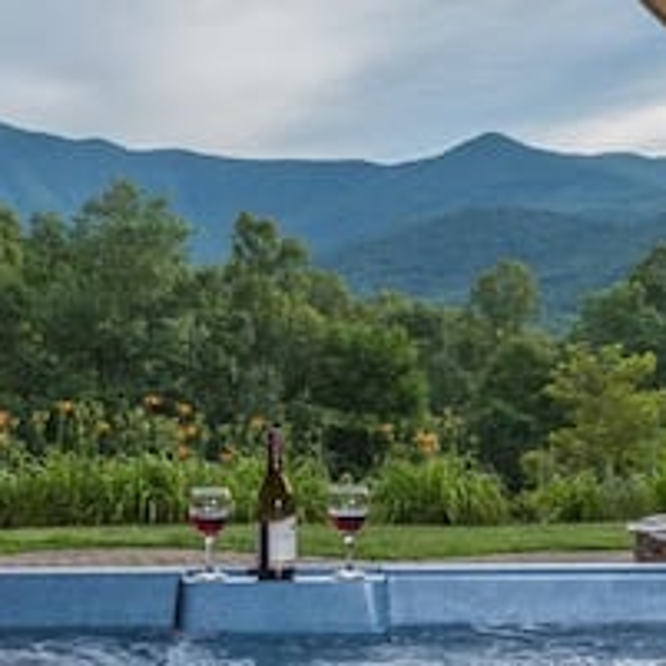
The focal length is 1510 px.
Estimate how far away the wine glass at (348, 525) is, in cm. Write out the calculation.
Edges: (347, 476), (347, 579)
True size ≈ 20.7 cm
Size in pixels = 579 − 476 = 103 px
Depth = focal length × true size / size in pixels = 1510 × 20.7 / 103 = 303.5 cm
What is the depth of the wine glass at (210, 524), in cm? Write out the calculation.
Edges: (211, 486), (211, 580)
True size ≈ 18.8 cm
Size in pixels = 580 − 486 = 94 px
Depth = focal length × true size / size in pixels = 1510 × 18.8 / 94 = 302.0 cm
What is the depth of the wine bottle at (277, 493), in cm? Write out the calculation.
Edges: (277, 425), (277, 579)
True size ≈ 31.7 cm
Size in pixels = 579 − 425 = 154 px
Depth = focal length × true size / size in pixels = 1510 × 31.7 / 154 = 310.8 cm
